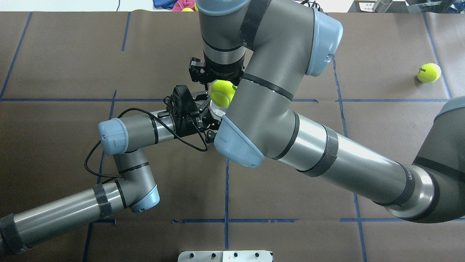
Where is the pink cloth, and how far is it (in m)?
(181, 4), 1.159 m
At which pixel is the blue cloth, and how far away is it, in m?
(169, 4), 1.172 m
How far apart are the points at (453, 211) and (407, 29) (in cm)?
87.5
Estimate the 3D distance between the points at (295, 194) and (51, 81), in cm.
94.0
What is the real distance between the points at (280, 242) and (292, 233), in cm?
4.2
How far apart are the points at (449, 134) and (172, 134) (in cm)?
53.6
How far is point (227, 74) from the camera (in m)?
0.462
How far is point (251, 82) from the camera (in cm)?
32.1
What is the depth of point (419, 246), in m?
0.736
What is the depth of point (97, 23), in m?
1.021
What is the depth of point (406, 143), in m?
0.846
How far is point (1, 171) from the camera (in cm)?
79.7
